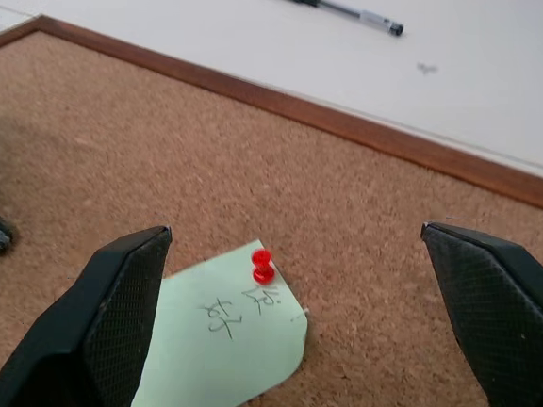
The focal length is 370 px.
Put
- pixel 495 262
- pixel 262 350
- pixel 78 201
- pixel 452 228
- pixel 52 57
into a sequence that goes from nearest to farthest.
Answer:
pixel 495 262
pixel 452 228
pixel 262 350
pixel 78 201
pixel 52 57

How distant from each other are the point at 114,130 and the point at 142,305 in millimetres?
141

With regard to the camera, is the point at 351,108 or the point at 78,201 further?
the point at 351,108

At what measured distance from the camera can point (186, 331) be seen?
12.0cm

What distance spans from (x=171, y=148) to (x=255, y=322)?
10.0 centimetres

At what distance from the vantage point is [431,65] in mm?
255

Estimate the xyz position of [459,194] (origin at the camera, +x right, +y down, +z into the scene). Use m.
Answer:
(0.080, -0.004, 0.158)

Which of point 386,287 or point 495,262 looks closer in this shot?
point 495,262

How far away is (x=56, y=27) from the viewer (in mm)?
278

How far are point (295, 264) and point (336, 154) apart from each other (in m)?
0.064

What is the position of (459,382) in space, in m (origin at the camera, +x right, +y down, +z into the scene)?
(0.055, 0.053, 0.109)

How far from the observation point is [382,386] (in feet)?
0.357

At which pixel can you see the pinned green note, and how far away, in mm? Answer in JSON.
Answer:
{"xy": [223, 353], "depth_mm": 115}

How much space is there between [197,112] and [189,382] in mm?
139

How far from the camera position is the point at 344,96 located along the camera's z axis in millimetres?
233

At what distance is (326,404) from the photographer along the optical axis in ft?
0.348

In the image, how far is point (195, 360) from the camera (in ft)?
0.374

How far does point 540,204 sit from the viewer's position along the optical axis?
0.151 meters
